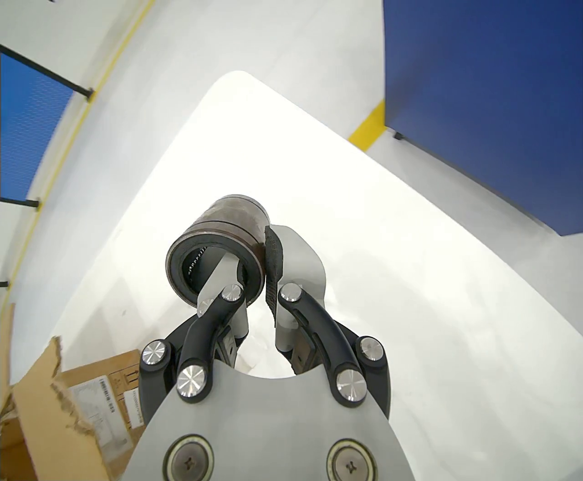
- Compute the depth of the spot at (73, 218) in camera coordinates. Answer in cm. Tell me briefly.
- 189.9 cm, roughly.
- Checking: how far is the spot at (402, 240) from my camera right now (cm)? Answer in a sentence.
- The camera is 20.8 cm from the spot at (402, 240).
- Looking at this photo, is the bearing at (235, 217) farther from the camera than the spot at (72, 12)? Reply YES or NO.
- NO.
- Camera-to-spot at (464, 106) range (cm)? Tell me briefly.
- About 45.5 cm.
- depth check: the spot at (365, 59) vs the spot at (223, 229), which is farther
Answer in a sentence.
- The spot at (365, 59) is further.
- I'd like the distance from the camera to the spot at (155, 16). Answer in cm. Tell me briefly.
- Roughly 169.9 cm.
